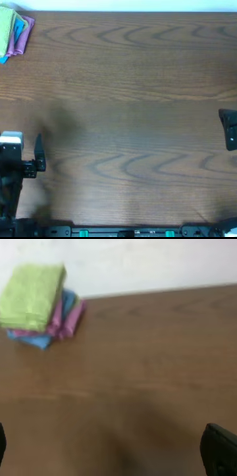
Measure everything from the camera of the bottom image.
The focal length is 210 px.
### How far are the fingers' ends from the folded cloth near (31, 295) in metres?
~0.381 metres

